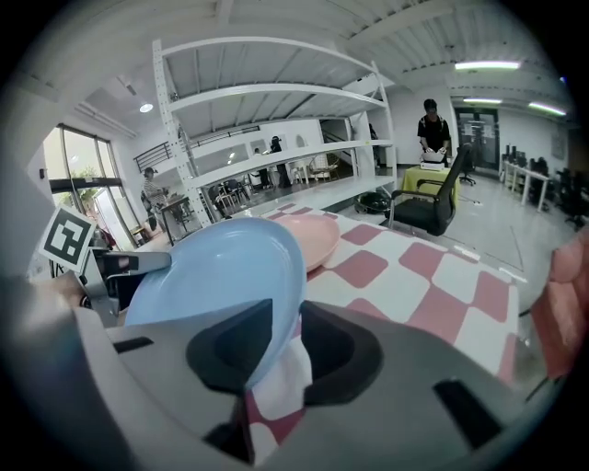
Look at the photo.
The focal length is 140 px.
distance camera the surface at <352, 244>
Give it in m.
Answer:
0.274 metres.
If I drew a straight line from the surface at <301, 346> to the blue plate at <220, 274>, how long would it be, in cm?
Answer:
13.3 centimetres.
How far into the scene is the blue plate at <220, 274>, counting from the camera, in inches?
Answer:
6.7 inches.
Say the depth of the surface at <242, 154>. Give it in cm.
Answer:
547.0 centimetres.
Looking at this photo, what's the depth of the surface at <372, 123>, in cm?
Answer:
359.1 centimetres.
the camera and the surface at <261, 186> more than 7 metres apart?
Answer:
No.
